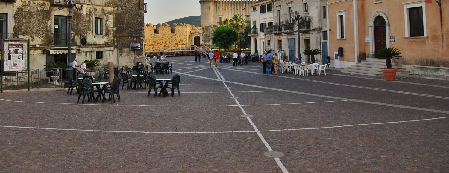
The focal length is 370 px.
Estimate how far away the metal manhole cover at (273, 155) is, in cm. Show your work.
Edges: (263, 154), (284, 154)
Real span ≈ 37.8 cm
Apparent span = 284 − 263 = 21 px
Depth = focal length × real span ÷ apparent span = 370 × 37.8 ÷ 21 = 666.0 cm
